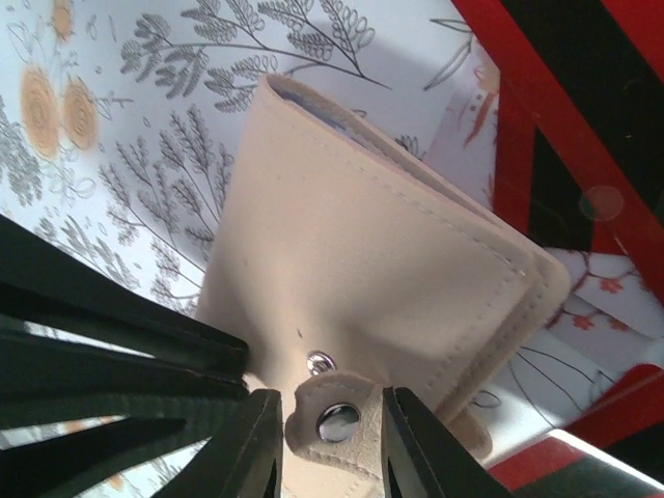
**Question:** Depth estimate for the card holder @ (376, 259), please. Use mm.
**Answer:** 87

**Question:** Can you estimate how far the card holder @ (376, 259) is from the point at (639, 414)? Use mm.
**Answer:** 56

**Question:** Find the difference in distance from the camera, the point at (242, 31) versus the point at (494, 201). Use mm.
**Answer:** 34

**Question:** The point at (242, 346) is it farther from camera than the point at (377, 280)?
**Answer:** Yes.

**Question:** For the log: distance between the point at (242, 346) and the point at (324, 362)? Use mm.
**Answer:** 28

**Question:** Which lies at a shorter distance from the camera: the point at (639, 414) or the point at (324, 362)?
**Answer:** point at (639, 414)

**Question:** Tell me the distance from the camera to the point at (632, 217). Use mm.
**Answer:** 74

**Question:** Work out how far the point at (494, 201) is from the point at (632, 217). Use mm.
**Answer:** 23

